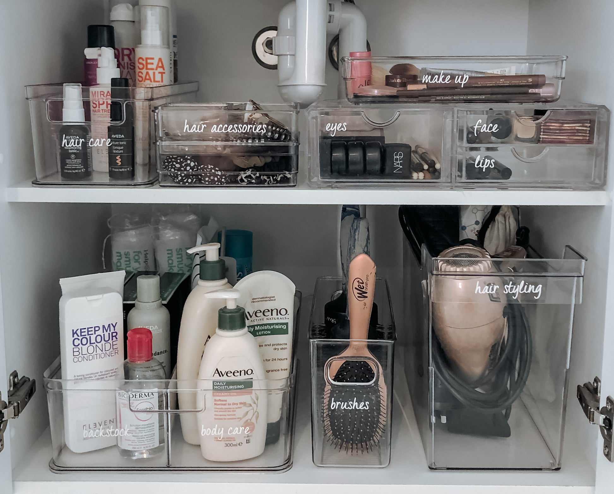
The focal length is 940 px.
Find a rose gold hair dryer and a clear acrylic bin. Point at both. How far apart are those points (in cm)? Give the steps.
Rose gold hair dryer: at (468, 310), depth ~ 100.1 cm
Clear acrylic bin: at (174, 441), depth ~ 107.3 cm
Offset across the image ~ 35.7 cm
Depth offset = 107.3 - 100.1 = 7.2 cm
Distance = sqrt(offset across the image**2 + depth offset**2) = sqrt(35.7**2 + 7.2**2) = 36.4 cm
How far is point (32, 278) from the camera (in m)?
1.060
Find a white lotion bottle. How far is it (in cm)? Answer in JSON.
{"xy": [197, 333], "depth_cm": 104.9}
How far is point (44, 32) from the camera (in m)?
1.082
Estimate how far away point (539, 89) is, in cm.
101.2
